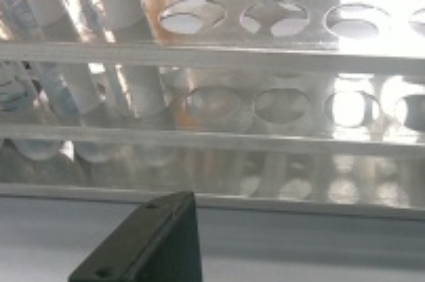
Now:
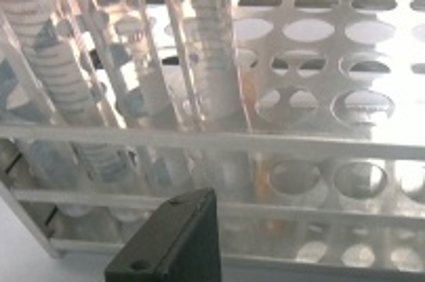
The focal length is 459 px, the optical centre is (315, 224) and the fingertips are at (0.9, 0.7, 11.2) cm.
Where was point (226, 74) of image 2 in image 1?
out of view
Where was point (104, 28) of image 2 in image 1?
out of view
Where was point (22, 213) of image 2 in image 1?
out of view
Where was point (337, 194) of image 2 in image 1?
[264, 117]
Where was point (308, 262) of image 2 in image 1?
[240, 195]
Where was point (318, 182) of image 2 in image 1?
[243, 100]
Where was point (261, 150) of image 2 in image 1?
[179, 64]
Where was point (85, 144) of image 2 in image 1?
out of view
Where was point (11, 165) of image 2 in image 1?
out of view
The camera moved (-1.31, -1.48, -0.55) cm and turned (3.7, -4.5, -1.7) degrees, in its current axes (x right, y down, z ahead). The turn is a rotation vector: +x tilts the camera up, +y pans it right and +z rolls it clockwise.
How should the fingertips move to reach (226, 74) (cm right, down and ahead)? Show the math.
In image 1: out of view, so can't triangulate
Estimated depth: about 13.6 cm
Right of the camera = (x - centre x) * depth / focal length = (226 - 315) * 13.6 / 459 = -2.6 cm
Down from the camera = (y - centre y) * depth / focal length = (74 - 224) * 13.6 / 459 = -4.4 cm
From the fingertips = (right, down, depth) - fingertips = (-2.6, -4.4, 13.6) - (0.9, 0.7, 11.2) = (-3.5, -5.1, 2.4) cm
Between the fingers? no
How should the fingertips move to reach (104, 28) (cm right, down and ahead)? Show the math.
In image 1: out of view, so can't triangulate
Estimated depth: about 12.7 cm
Right of the camera = (x - centre x) * depth / focal length = (104 - 315) * 12.7 / 459 = -5.8 cm
Down from the camera = (y - centre y) * depth / focal length = (28 - 224) * 12.7 / 459 = -5.4 cm
From the fingertips = (right, down, depth) - fingertips = (-5.8, -5.4, 12.7) - (0.9, 0.7, 11.2) = (-6.7, -6.1, 1.5) cm
Between the fingers? no
